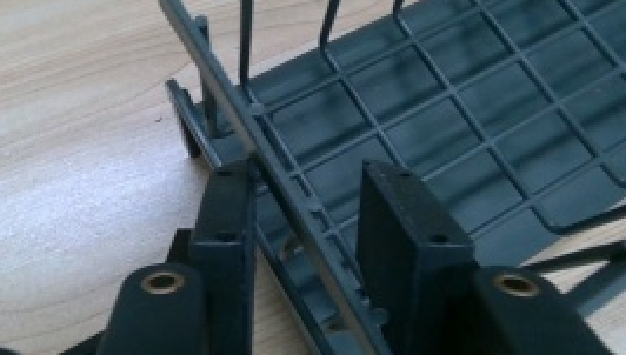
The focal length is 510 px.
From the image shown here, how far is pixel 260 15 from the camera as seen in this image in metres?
0.21

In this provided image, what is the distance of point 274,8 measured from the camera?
0.698ft

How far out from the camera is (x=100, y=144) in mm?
182

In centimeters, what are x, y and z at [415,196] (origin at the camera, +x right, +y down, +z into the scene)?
(1.7, 0.3, 9.1)

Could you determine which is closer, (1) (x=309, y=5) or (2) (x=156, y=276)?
(2) (x=156, y=276)

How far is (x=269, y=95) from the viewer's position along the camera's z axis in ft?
0.64

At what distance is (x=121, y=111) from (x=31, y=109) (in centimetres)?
3.3

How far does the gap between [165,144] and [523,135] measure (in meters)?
0.14

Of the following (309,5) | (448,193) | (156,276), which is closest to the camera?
(156,276)

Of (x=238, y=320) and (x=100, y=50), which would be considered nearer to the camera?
(x=238, y=320)

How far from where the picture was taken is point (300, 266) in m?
0.17

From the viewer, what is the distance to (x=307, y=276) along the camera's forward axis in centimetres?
17.3

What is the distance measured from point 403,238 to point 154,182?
0.12 m

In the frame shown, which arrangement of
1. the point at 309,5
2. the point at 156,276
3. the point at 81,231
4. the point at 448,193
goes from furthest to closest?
the point at 309,5 > the point at 448,193 > the point at 81,231 > the point at 156,276

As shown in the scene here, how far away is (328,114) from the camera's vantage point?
19.4cm

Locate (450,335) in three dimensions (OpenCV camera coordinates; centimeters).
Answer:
(2.0, 2.4, 7.9)

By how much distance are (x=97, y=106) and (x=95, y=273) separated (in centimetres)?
6.3

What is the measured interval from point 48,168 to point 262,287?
0.291 ft

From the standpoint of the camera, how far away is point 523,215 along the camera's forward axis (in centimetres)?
19.8

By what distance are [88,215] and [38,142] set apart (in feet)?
0.11

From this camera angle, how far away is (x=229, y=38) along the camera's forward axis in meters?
0.20

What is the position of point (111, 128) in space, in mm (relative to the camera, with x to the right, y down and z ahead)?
(-76, -19, 185)

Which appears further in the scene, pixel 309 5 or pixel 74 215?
pixel 309 5
